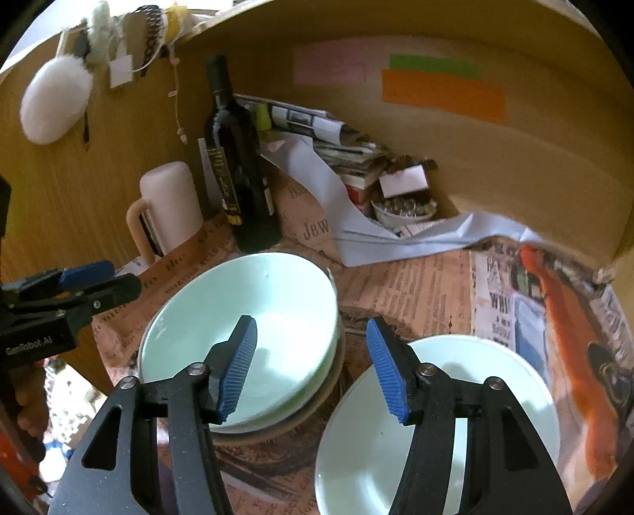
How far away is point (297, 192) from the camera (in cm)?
33.3

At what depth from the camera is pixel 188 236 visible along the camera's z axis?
330 mm

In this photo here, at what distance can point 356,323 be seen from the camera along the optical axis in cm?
23.6

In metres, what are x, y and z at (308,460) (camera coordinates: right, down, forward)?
(-0.001, 0.140, 0.131)

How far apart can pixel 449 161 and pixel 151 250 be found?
1.587 ft

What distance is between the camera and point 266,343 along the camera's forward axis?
189mm

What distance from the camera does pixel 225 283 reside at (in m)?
0.209

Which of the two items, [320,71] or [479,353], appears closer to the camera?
[479,353]

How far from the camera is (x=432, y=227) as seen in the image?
32.4 cm

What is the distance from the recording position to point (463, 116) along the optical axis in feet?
0.903

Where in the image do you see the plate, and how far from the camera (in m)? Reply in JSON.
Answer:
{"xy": [495, 365], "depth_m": 0.147}

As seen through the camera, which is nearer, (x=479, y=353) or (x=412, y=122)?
(x=479, y=353)

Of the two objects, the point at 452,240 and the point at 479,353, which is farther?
the point at 452,240

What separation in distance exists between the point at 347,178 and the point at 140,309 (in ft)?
1.143

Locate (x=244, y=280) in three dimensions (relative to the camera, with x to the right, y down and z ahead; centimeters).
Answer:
(-5.7, 1.6, 21.0)

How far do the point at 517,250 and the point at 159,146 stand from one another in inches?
24.36

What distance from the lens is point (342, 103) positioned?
0.374 meters

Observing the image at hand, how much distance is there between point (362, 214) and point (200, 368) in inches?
13.18
